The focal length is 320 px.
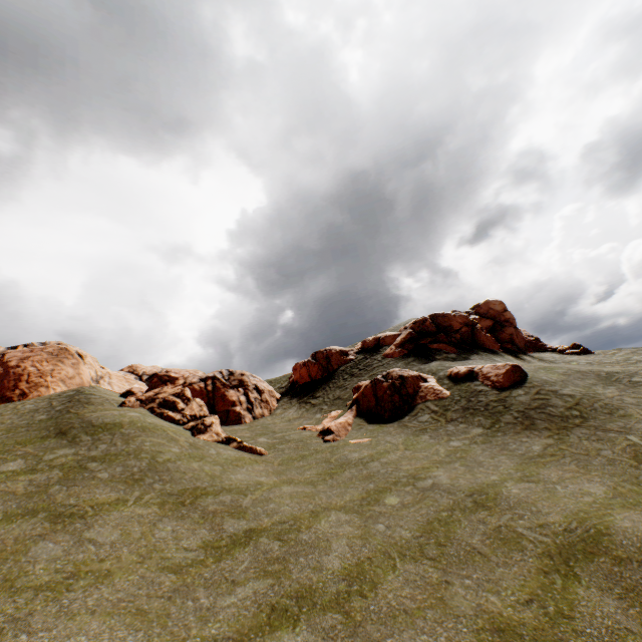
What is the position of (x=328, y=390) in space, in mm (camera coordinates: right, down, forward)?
(760, 7045, 32438)

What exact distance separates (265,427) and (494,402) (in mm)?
16847

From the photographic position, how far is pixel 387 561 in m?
9.09

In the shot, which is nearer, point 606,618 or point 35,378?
point 606,618

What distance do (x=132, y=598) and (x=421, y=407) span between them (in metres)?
18.7

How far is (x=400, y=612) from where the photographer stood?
7.39m

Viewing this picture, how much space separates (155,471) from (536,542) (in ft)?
45.5

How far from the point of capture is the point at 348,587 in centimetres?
820

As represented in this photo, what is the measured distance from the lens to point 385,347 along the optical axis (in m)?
35.2

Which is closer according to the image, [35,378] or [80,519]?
[80,519]

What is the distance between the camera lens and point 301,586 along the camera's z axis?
8258 mm

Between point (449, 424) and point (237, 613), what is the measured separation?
15.6 m

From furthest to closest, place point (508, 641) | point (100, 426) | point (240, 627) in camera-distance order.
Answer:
1. point (100, 426)
2. point (240, 627)
3. point (508, 641)

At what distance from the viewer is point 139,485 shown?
41.8 ft

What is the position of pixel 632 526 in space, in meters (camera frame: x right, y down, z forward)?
(8.59, 5.66, 8.85)

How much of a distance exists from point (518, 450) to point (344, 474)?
8337mm

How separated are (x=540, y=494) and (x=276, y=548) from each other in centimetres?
926

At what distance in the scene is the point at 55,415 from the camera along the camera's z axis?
61.9ft

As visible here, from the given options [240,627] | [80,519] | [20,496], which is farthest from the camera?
[20,496]

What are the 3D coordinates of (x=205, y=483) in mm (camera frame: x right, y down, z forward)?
(-4904, 6857, 13586)

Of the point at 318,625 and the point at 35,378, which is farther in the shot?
the point at 35,378

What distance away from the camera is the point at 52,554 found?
28.7ft

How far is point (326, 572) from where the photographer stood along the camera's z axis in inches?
344
